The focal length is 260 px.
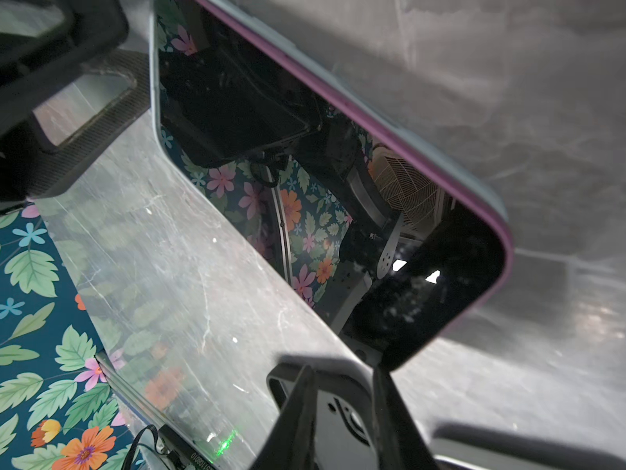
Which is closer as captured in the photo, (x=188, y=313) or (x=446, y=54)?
(x=446, y=54)

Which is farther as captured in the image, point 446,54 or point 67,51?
point 67,51

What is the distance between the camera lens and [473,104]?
0.07m

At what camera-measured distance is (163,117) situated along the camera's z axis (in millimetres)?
115

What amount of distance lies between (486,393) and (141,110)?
0.19 metres

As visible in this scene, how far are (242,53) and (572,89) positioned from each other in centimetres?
9.5

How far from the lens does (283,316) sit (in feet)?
0.50

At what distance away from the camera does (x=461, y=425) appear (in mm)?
106

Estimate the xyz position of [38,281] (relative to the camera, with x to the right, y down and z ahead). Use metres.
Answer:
(-0.426, 0.066, 0.465)

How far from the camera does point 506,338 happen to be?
0.08 meters

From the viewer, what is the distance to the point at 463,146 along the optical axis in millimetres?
70

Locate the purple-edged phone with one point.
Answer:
(429, 310)

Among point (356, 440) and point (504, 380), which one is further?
point (356, 440)

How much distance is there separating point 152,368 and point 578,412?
0.41 metres

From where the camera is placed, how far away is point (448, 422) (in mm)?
109

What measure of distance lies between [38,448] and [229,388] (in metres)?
0.51

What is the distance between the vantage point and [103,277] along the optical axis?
32.6 cm

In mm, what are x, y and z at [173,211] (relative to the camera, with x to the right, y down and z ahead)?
(-88, -15, 180)
